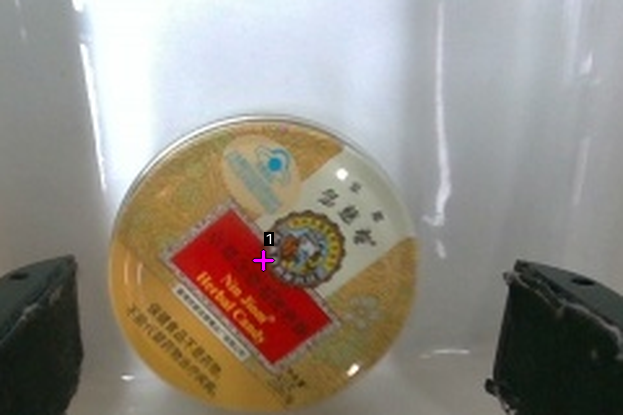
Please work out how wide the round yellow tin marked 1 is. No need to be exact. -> about 0.07 m
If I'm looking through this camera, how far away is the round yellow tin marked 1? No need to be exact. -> about 0.12 m
